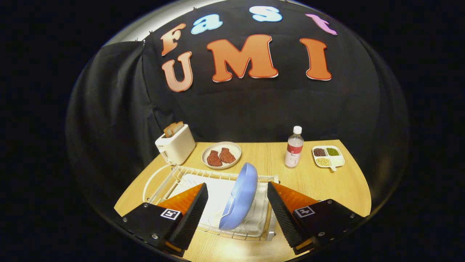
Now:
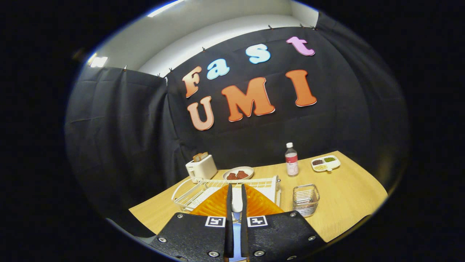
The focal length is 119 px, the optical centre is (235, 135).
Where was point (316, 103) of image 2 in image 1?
[330, 80]
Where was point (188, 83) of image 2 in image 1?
[167, 40]
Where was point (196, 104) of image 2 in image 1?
[172, 61]
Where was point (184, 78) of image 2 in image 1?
[162, 37]
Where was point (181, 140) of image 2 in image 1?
[155, 104]
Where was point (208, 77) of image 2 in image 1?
[193, 32]
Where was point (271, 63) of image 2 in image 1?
[281, 25]
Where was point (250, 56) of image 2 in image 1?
[254, 14]
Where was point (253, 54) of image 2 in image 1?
[259, 12]
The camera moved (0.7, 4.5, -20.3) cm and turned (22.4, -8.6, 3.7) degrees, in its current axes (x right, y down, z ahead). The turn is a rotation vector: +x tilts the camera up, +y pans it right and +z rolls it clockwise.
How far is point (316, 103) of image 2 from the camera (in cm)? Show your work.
In image 1: (330, 80)
Lens distortion: too large to triangulate
Depth ≈ 63.6 cm
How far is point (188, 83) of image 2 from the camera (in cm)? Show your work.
In image 1: (167, 40)
Lens distortion: too large to triangulate
Depth ≈ 99.0 cm
